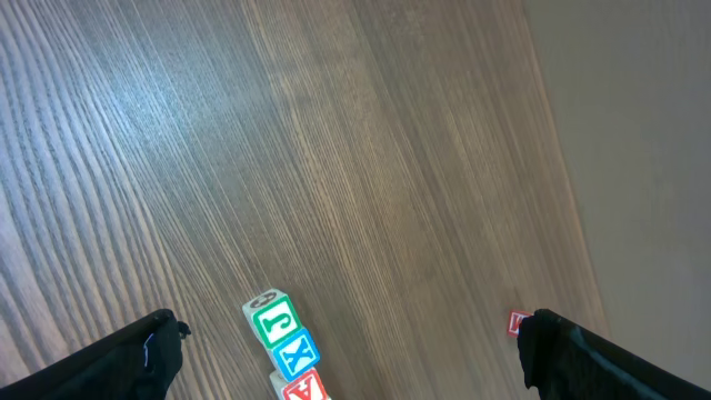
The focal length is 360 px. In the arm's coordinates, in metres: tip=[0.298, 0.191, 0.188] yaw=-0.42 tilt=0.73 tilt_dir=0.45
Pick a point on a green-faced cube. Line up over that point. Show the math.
Green-faced cube: pixel (270, 312)
Going straight down, the gripper lands at: (220, 263)
Gap right in the picture ≈ 0.030 m
Gap up in the picture ≈ -0.034 m
Picture right, in the arm's axes = (cos(yaw), sin(yaw)) = (cos(-0.42), sin(-0.42)) = (0.913, -0.408)
Picture up, in the arm's axes = (-sin(yaw), cos(yaw)) = (0.408, 0.913)
Move = gap right · picture right + gap up · picture up = 0.030 · (0.913, -0.408) + (-0.034) · (0.408, 0.913) = (0.014, -0.043) m
Target = tip + move = (0.298, 0.191) + (0.014, -0.043) = (0.312, 0.148) m
Distance to move = √(0.014² + (-0.043)²) = 0.045 m
Lined up already (within 0.02 m)? 0.045 ≥ 0.02, so no
